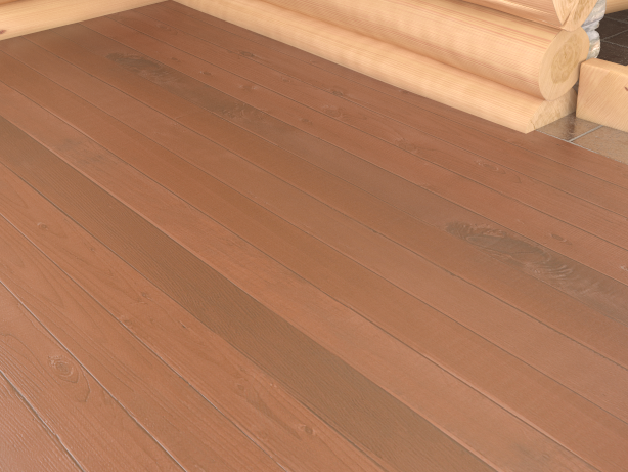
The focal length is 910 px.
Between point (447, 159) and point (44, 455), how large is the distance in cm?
211

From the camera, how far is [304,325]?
292cm

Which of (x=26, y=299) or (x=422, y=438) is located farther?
(x=26, y=299)

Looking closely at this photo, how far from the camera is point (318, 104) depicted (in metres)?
4.45

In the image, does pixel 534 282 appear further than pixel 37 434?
Yes

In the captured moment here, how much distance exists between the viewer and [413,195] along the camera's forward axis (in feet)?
11.9

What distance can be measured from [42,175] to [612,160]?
2.43m

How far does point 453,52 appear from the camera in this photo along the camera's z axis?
4282 mm

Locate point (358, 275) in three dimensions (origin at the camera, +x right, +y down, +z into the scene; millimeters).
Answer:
(154, 137, 3141)

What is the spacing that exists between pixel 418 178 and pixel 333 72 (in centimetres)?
130

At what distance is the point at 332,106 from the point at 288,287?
5.09 ft

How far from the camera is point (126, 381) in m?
2.72

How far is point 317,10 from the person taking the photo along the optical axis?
5.02 m

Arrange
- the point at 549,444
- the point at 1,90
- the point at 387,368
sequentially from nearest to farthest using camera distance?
the point at 549,444
the point at 387,368
the point at 1,90

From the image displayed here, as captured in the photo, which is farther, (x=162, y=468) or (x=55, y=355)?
(x=55, y=355)

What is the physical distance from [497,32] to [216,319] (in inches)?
79.1

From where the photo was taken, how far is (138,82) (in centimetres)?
481

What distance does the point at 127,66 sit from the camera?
16.5 ft

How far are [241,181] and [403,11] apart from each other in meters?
1.38

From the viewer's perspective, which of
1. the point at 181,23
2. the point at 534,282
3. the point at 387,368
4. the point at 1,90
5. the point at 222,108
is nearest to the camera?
the point at 387,368

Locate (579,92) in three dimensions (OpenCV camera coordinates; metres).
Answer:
(1.23, -0.66, 4.13)

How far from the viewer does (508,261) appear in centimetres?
317

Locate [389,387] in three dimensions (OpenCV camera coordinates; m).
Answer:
(0.22, 0.44, 2.64)
